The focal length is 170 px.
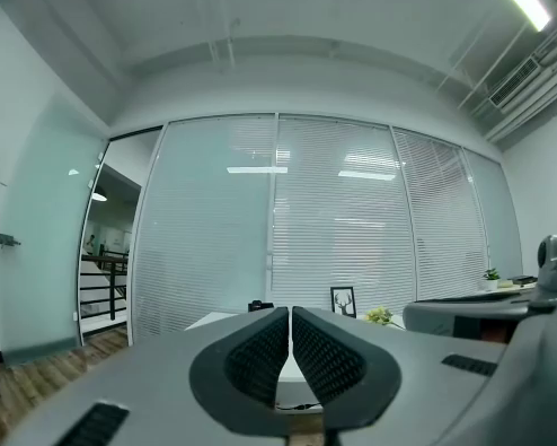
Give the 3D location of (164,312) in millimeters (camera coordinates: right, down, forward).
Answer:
(-858, 662, 1063)

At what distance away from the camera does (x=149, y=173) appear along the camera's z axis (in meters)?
1.309

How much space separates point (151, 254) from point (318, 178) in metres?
1.423

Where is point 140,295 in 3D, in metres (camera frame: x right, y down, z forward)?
(-1.094, 0.567, 1.089)

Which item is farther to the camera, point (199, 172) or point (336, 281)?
point (199, 172)

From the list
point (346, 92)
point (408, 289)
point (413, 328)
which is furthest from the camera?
point (346, 92)

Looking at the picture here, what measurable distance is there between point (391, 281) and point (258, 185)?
3.992ft

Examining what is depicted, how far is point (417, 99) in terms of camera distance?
4.769ft

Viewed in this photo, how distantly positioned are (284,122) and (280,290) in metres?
1.381

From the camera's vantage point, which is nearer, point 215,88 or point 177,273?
point 177,273

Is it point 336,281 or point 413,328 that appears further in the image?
point 336,281

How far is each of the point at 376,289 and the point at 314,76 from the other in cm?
218.3

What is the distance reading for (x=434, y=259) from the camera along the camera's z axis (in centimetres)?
106.1

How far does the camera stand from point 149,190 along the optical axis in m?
1.279

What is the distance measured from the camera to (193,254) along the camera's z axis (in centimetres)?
115.4

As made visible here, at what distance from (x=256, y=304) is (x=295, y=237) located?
52.6cm

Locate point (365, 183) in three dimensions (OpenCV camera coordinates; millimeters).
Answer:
(691, -315, 1234)

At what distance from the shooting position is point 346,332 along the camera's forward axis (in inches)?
2.69

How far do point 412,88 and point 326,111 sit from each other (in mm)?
1474

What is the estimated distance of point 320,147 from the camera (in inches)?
51.89

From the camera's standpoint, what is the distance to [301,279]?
1098 mm

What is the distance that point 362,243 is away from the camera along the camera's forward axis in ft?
3.723

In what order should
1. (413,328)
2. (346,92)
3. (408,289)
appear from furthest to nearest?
1. (346,92)
2. (408,289)
3. (413,328)
